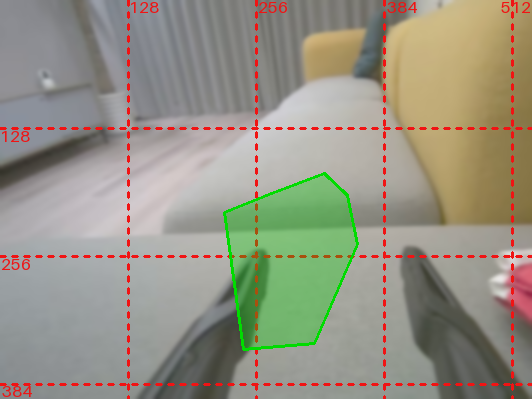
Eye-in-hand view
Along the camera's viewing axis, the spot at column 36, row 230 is 1637 mm out.
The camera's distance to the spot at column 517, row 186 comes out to 447 mm.
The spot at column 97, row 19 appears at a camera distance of 3685 mm.
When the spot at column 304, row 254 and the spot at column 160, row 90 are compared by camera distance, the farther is the spot at column 160, row 90.
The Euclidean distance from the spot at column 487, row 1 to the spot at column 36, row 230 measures 1822 mm.
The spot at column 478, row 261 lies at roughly 312 mm from the camera.
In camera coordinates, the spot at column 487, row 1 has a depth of 477 mm.
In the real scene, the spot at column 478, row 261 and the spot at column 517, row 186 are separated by 226 mm, point to point.
